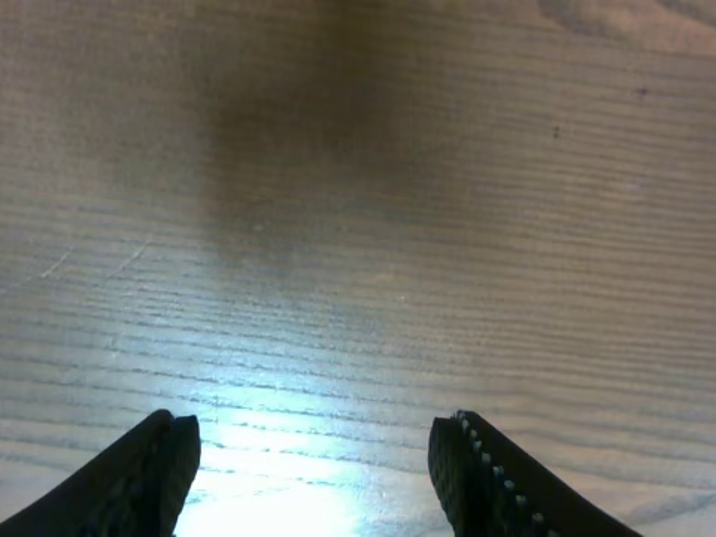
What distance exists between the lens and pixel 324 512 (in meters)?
0.189

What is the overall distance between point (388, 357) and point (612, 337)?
9.4 cm

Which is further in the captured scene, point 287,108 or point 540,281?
point 540,281

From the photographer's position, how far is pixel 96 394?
16.5 cm

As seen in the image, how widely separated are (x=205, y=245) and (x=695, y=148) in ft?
0.637

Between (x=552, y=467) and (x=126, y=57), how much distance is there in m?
0.226

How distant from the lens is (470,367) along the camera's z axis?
0.194m

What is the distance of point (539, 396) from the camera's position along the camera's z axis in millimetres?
202

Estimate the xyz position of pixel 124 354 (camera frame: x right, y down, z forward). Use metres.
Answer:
(-0.083, 0.030, 0.165)

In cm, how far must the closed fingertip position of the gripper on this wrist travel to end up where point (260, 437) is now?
9.4

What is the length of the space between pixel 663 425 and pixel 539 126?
0.139 m

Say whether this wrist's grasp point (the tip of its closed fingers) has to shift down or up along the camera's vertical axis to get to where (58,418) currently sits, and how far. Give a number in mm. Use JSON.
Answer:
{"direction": "down", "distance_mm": 20}

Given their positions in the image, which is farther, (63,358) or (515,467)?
(63,358)

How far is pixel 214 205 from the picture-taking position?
0.165 m

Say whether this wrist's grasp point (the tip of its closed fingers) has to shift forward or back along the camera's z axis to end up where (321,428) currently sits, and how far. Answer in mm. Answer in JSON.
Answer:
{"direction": "forward", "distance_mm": 89}

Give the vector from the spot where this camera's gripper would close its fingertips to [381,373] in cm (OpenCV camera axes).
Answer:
(1.8, 0.6, 9.2)

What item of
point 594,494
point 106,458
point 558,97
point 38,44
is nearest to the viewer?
point 106,458

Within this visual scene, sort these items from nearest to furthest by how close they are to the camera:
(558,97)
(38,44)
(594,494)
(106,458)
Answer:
(106,458)
(38,44)
(558,97)
(594,494)

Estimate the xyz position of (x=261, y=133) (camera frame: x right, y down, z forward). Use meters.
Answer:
(-0.034, -0.047, 0.166)

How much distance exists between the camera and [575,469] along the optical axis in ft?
0.689

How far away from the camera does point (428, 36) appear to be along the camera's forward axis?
0.174 metres

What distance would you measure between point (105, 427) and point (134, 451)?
114 mm

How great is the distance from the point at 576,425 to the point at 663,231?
86mm

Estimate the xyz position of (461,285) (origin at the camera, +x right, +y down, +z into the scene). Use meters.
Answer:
(0.039, 0.007, 0.189)

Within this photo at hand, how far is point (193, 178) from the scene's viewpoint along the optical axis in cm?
16.3

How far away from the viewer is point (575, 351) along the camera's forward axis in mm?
202
